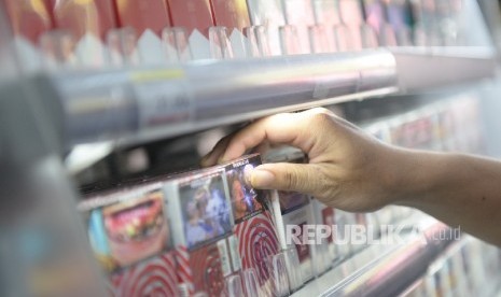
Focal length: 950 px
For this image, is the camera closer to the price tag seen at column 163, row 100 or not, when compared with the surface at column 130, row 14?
yes
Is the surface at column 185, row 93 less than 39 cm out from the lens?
no
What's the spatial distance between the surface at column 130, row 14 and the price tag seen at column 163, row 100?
156 mm
